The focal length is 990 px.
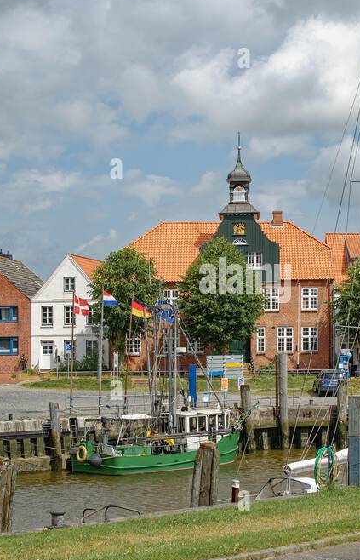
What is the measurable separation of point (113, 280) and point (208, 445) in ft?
170

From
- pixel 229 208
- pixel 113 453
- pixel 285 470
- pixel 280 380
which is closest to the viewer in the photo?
pixel 285 470

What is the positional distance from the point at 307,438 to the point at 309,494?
24541 mm

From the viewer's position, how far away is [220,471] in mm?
33652

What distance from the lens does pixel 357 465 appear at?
733 inches

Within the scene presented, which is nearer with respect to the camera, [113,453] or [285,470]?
[285,470]

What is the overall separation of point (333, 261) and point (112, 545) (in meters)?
61.8

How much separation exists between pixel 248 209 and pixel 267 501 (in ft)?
195

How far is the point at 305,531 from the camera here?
12.9 meters

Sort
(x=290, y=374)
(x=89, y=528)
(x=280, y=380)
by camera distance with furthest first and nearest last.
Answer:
(x=290, y=374), (x=280, y=380), (x=89, y=528)

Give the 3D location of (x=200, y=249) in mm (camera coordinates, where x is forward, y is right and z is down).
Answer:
(72893, 1508, -2193)

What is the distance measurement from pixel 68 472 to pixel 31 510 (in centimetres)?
874

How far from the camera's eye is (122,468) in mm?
33094

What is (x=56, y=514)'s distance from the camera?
1665 cm

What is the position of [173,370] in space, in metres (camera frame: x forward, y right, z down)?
(36.11, -0.24, 3.30)

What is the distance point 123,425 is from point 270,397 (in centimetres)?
1653

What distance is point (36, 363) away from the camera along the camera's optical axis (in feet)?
247

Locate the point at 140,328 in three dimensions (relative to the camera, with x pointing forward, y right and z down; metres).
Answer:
(65.42, -2.60, 3.16)

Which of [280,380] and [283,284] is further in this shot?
[283,284]

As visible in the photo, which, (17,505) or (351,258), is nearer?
(17,505)

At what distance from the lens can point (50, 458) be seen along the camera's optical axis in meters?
36.4

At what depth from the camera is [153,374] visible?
36282 mm

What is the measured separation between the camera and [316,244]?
76.0 m
